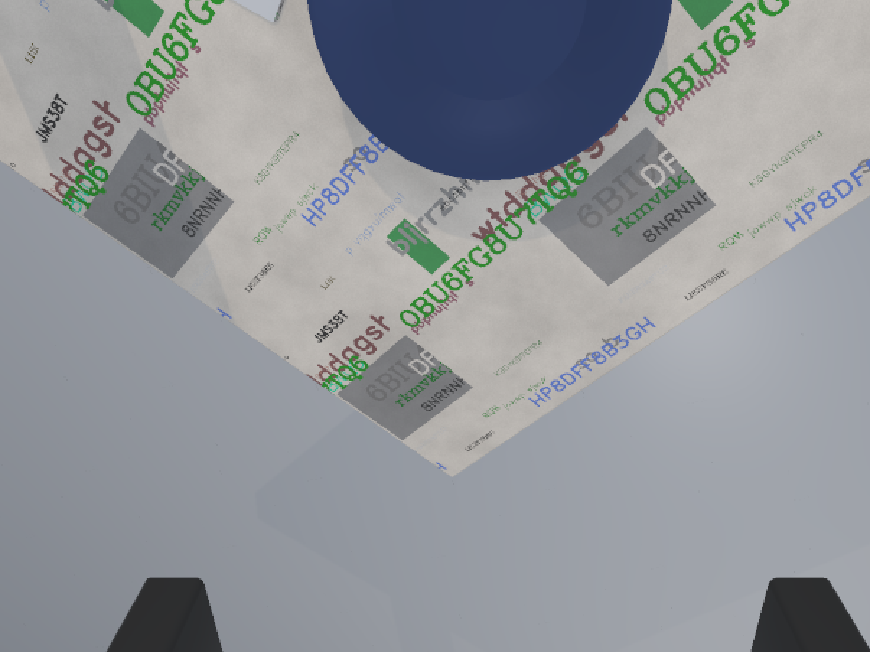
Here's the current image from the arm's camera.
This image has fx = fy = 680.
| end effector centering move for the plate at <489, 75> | Right: 0.004 metres, up: 0.057 metres. |
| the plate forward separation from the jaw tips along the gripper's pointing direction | 0.271 metres. |
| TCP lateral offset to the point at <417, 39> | Left: 0.030 metres. |
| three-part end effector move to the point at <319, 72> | Left: 0.080 metres, up: 0.058 metres, forward: 0.280 metres. |
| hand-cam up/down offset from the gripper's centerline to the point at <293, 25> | Up: 0.079 metres. |
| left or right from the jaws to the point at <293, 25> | Left. |
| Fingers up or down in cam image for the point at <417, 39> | Up. |
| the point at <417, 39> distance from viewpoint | 0.322 metres. |
